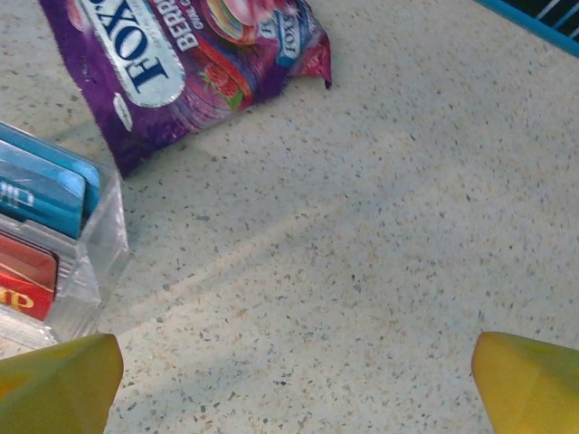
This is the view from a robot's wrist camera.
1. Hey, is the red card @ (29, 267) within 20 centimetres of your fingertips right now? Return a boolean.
True
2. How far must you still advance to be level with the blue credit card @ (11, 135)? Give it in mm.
69 millimetres
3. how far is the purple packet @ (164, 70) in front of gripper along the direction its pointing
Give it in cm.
14.5 centimetres
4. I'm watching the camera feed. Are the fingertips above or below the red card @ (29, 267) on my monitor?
Below
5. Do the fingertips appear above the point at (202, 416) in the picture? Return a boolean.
True
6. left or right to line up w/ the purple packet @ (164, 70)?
Left
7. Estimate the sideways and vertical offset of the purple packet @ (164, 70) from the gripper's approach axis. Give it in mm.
73 millimetres left / 61 millimetres up
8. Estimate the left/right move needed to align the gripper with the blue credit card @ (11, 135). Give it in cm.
11.1 centimetres left
